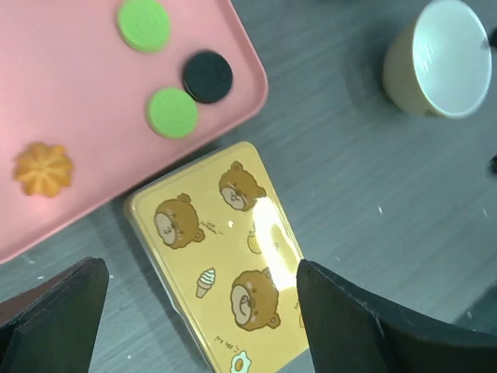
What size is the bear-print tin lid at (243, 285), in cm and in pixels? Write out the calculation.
True size ≈ 18.8 cm
Edge pixels: (184, 167), (284, 365)
Size in the image = sqrt((284 - 184)^2 + (365 - 167)^2) = 222 px
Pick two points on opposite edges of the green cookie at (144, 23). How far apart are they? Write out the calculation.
True size ≈ 4.3 cm
Edge pixels: (119, 27), (169, 21)
Size in the image = sqrt((169 - 119)^2 + (27 - 21)^2) = 50 px
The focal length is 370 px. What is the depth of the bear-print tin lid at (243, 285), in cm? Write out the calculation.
Depth = focal length * true size / size in the image = 370 * 18.8 / 222 = 31.3 cm
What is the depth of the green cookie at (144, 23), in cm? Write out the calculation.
Depth = focal length * true size / size in the image = 370 * 4.3 / 50 = 31.8 cm
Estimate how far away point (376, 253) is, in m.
0.420
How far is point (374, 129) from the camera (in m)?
0.413
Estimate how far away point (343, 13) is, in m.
0.393
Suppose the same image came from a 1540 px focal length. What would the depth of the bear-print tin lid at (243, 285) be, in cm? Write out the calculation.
Depth = focal length * true size / size in the image = 1540 * 18.8 / 222 = 130.4 cm
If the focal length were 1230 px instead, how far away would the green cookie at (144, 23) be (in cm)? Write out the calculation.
Depth = focal length * true size / size in the image = 1230 * 4.3 / 50 = 105.8 cm
